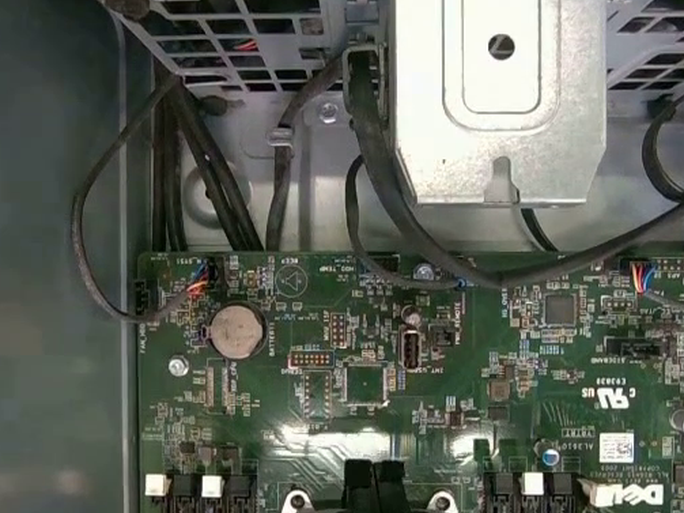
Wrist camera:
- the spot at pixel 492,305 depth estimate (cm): 20.4
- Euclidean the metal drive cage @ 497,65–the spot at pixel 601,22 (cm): 2.6
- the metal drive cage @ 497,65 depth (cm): 12.4
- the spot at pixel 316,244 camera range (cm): 22.1
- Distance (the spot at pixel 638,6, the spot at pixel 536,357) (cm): 12.1
